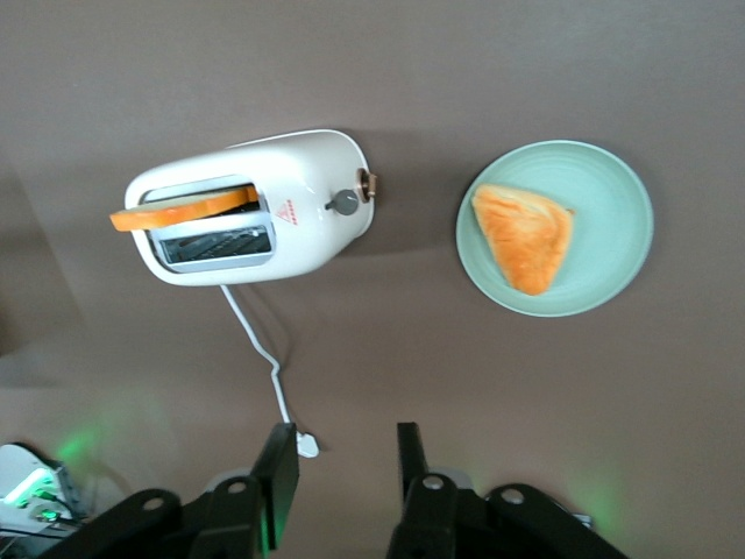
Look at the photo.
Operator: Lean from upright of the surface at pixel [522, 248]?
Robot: Roughly 78 degrees.
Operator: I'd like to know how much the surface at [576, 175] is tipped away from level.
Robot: Roughly 3 degrees.
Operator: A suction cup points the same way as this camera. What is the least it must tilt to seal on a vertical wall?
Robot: Roughly 63 degrees.
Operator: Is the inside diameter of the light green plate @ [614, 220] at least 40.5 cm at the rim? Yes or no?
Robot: No.
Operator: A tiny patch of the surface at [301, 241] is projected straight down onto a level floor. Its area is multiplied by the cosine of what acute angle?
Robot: Roughly 14 degrees.
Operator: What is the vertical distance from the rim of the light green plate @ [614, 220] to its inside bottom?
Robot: Roughly 1.2 cm.
